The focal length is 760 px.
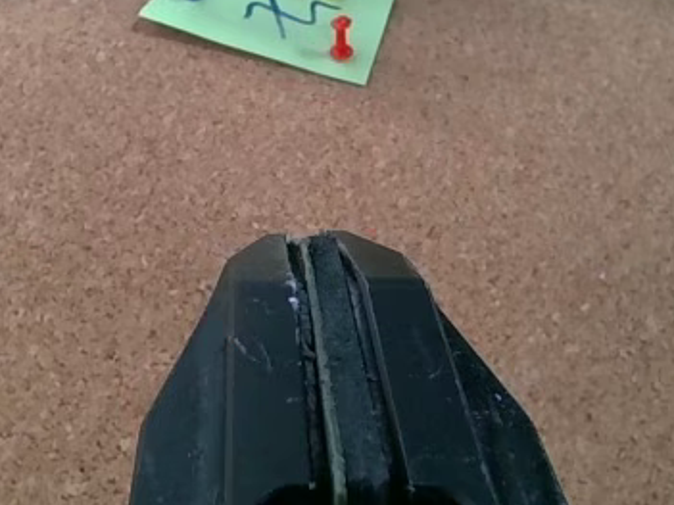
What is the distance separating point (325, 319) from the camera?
0.074 metres

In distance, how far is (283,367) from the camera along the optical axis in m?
0.068

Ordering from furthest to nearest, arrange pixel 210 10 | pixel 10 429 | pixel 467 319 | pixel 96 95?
pixel 210 10 > pixel 96 95 > pixel 467 319 > pixel 10 429

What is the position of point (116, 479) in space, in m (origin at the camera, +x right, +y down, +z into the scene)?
(-0.045, 0.046, 0.152)

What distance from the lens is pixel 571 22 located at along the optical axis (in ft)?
0.891

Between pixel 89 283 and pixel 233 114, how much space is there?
0.069 m

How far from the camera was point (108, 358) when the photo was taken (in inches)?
6.56

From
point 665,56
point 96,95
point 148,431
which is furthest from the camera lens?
point 665,56

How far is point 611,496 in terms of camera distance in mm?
169

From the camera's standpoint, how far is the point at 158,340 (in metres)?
0.171

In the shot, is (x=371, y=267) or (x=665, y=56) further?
(x=665, y=56)

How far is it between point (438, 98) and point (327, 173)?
4.9 centimetres

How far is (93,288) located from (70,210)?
25mm

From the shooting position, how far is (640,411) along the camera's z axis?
0.183 metres

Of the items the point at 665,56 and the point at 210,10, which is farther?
the point at 665,56

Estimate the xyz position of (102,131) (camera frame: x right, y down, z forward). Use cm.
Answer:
(-6.6, -3.4, 20.5)

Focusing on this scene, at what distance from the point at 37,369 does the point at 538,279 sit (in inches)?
4.89

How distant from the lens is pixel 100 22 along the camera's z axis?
232mm

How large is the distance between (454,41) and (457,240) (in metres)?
0.085

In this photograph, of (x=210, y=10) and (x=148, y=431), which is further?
(x=210, y=10)

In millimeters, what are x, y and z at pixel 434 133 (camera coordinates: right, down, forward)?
(28, -35, 226)

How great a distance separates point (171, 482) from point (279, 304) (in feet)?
0.067

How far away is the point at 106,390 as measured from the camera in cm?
16.2
